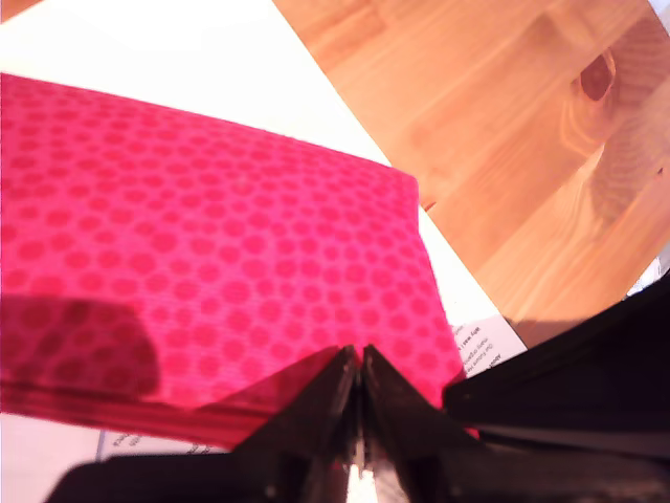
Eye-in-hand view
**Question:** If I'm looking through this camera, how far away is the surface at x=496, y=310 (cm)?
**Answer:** 28

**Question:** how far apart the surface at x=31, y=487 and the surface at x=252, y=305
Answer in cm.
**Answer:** 14

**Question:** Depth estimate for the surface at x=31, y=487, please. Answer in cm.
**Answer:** 19

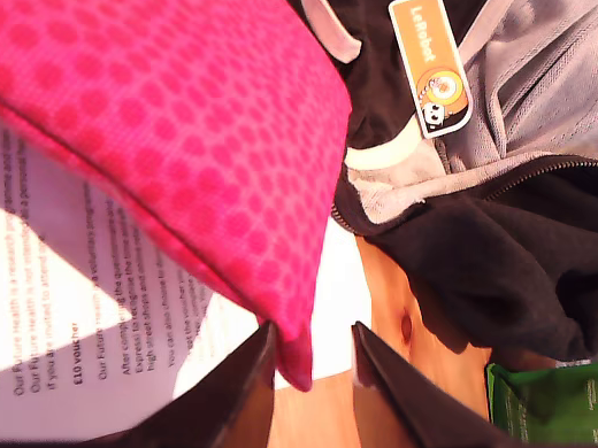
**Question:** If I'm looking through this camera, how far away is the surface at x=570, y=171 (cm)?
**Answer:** 32

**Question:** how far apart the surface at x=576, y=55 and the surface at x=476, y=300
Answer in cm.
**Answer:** 17

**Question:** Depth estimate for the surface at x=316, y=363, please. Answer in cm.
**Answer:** 24

